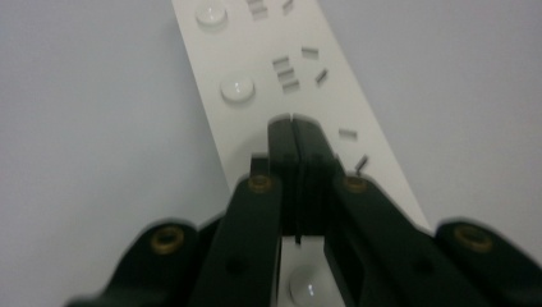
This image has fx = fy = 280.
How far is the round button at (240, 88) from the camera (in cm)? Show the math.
Actual size ≈ 1.4 cm
Opposite edges: (222, 92), (253, 87)
Apparent size = √((253 − 222)² + (92 − 87)²) = 31 px
Depth = focal length × actual size ÷ apparent size = 280 × 1.4 ÷ 31 = 12.6 cm
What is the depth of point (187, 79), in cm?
16.0
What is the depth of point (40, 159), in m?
0.148
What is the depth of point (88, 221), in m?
0.137
